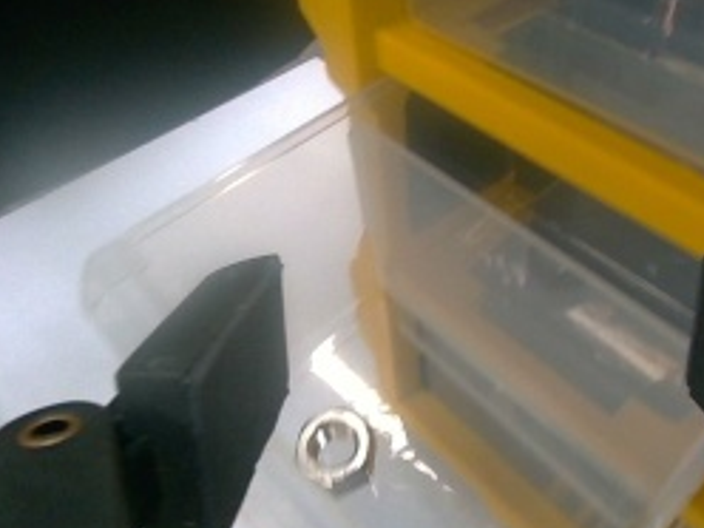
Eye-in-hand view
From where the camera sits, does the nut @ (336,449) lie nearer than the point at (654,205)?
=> No
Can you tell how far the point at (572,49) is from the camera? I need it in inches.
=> 5
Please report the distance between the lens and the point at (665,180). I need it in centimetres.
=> 11
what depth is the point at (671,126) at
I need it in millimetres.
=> 111
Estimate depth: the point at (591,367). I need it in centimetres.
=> 17
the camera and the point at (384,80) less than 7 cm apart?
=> No
